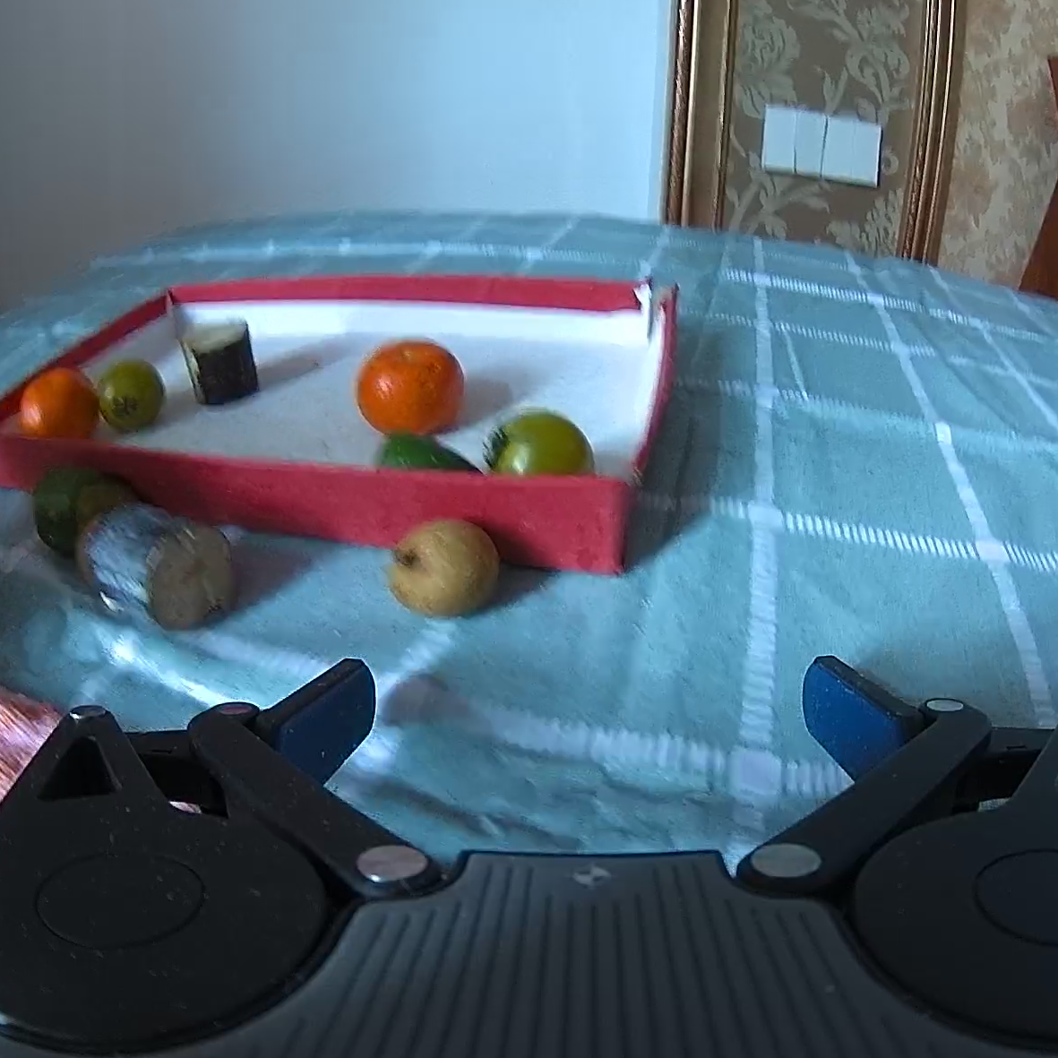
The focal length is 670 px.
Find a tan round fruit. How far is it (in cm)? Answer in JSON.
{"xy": [444, 565], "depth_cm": 17.4}
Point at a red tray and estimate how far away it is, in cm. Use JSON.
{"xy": [589, 351], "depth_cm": 33.7}
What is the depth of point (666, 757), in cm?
15.0
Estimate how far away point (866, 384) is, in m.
0.33
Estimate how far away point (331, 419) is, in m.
0.28
